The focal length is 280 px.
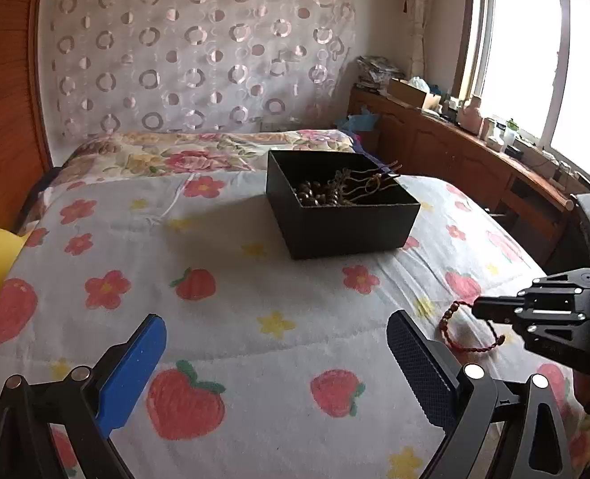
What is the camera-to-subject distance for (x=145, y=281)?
0.666ft

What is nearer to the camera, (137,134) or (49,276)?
(49,276)

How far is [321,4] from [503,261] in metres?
2.143

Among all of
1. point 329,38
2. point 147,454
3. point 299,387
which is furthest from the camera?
point 329,38

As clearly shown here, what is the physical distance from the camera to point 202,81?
5.370ft

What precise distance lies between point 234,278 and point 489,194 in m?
1.420

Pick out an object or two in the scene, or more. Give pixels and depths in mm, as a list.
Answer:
- floral quilt [197, 153]: 1080 mm
- blanket [233, 291]: 212 mm
- cluttered wooden cabinet [479, 148]: 1148 mm
- black box [340, 211]: 227 mm

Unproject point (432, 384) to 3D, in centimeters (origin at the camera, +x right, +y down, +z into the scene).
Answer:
(4.4, 4.5, 7.0)

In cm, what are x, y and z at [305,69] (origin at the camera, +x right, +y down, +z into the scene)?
(10.2, -129.1, 181.3)

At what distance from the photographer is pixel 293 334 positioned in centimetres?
18.9

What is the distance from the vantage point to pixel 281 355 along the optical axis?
17.4cm

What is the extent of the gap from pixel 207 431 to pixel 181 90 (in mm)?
2039

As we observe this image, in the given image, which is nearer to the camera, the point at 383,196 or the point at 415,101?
the point at 383,196

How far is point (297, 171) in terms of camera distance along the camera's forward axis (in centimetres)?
32.8

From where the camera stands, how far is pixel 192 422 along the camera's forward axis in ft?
0.413

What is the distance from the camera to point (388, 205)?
0.782 ft

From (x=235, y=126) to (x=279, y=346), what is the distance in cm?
205.6

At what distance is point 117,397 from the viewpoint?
0.059 m
